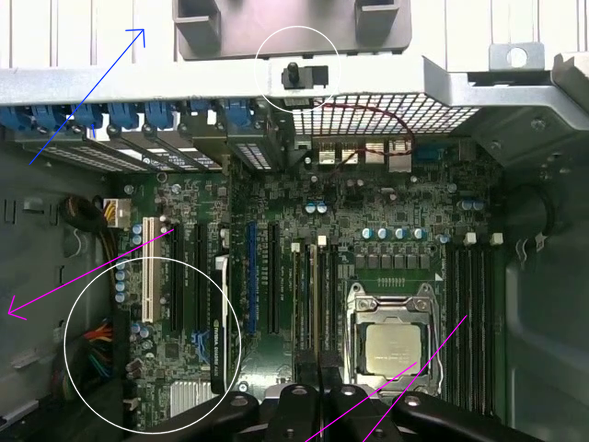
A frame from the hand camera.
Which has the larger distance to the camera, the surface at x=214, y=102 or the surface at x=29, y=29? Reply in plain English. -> Of the surface at x=214, y=102 and the surface at x=29, y=29, the more remote from the camera is the surface at x=29, y=29.
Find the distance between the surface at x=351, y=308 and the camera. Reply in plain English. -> In camera coordinates, the surface at x=351, y=308 has a depth of 29.8 centimeters.
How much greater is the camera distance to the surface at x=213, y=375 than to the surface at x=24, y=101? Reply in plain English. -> The distance from the camera to the surface at x=213, y=375 minus the distance to the surface at x=24, y=101 comes out to 7.5 centimeters.
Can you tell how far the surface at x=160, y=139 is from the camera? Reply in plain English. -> In this image, the depth of the surface at x=160, y=139 is roughly 21.1 centimeters.
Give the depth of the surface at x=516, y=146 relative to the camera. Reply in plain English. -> The surface at x=516, y=146 sits 21.8 centimeters from the camera.
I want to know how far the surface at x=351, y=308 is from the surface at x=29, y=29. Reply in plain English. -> A string stretched from the surface at x=351, y=308 to the surface at x=29, y=29 would measure 39.4 centimeters.
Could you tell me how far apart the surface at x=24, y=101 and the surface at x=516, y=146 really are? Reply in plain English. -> Taking depth into account, the surface at x=24, y=101 and the surface at x=516, y=146 are 26.1 centimeters apart.
